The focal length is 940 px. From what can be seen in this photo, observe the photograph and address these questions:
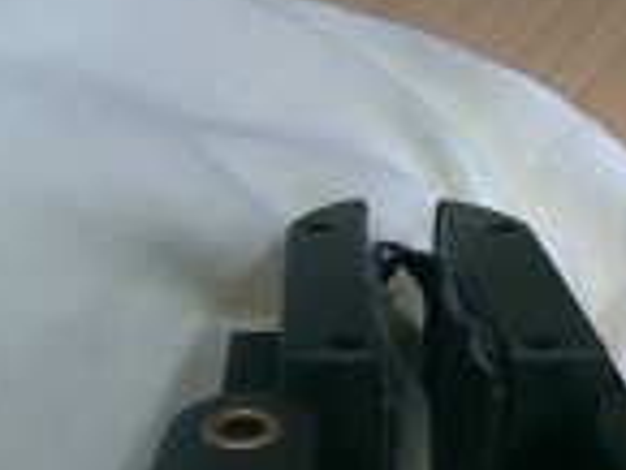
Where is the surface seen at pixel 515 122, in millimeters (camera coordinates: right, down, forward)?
(25, -13, 114)

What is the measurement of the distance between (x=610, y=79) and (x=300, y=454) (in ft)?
0.33

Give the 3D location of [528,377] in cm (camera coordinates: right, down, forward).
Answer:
(1.8, 1.2, 7.6)

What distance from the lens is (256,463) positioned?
0.07 metres

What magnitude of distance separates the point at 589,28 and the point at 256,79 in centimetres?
6.7

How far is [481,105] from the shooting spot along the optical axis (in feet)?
0.37

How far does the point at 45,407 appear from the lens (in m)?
0.10

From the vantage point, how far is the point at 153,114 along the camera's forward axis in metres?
0.11

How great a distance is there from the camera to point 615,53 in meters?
0.15

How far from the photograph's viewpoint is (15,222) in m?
0.10

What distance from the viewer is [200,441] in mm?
71

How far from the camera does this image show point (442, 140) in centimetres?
10.8

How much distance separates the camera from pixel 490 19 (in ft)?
0.49

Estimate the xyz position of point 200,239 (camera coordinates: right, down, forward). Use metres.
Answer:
(-0.012, 0.001, 0.101)
